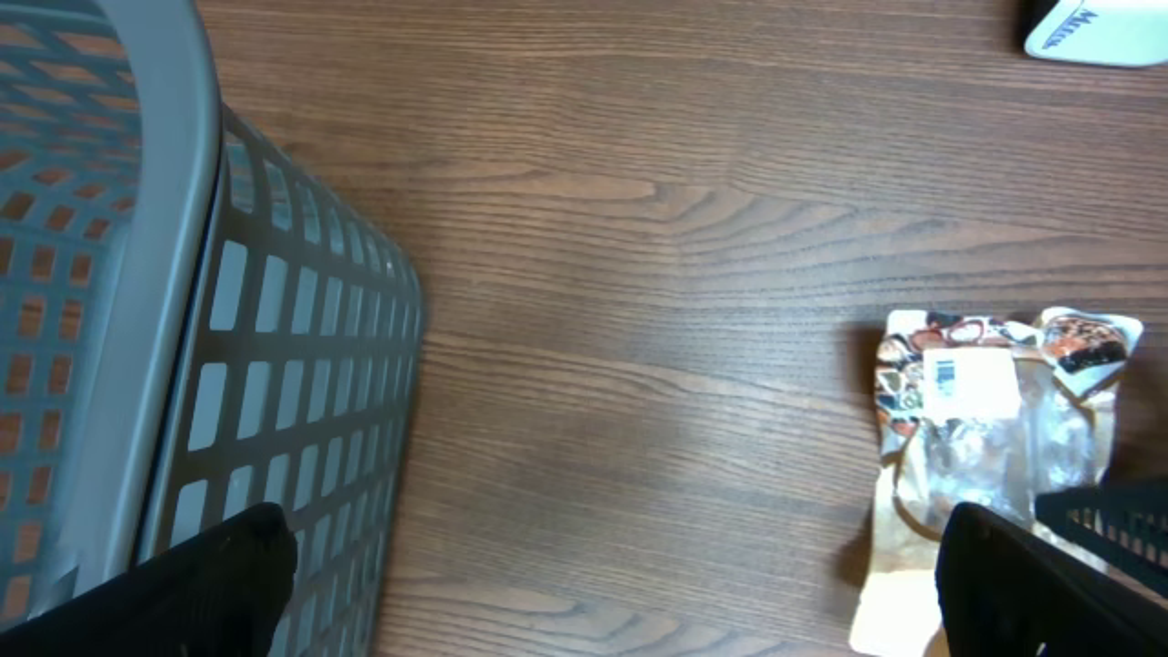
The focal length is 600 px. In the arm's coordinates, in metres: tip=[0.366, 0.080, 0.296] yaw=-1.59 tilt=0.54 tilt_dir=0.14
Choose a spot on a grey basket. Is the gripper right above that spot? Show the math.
Grey basket: pixel (212, 300)
Where the gripper would land: (627, 415)
Error right in the picture ≈ -0.107 m
Error up in the picture ≈ 0.046 m
Picture right, in the arm's axes = (cos(yaw), sin(yaw)) = (cos(-1.59), sin(-1.59)) = (-0.019, -1.000)
Picture up, in the arm's axes = (-sin(yaw), cos(yaw)) = (1.000, -0.019)
Move = error right * picture right + error up * picture up = -0.107 * (-0.019, -1.000) + 0.046 * (1.000, -0.019) = (0.048, 0.106) m
New position = tip + move = (0.366, 0.080) + (0.048, 0.106) = (0.414, 0.186) m
Distance to move = sqrt(0.048^2 + 0.106^2) = 0.116 m
Lined up (within 0.02 m)? 0.116 >= 0.02, so no
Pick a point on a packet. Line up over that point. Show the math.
Packet: pixel (995, 389)
Where the gripper would land: (627, 415)
Error right in the picture ≈ 0.217 m
Error up in the picture ≈ 0.019 m
Picture right, in the arm's axes = (cos(yaw), sin(yaw)) = (cos(-1.59), sin(-1.59)) = (-0.019, -1.000)
Picture up, in the arm's axes = (-sin(yaw), cos(yaw)) = (1.000, -0.019)
Move = error right * picture right + error up * picture up = 0.217 * (-0.019, -1.000) + 0.019 * (1.000, -0.019) = (0.015, -0.217) m
New position = tip + move = (0.366, 0.080) + (0.015, -0.217) = (0.381, -0.137) m
Distance to move = sqrt(0.015^2 + (-0.217)^2) = 0.218 m
Lined up to begin with (within 0.02 m)? 0.218 >= 0.02, so no
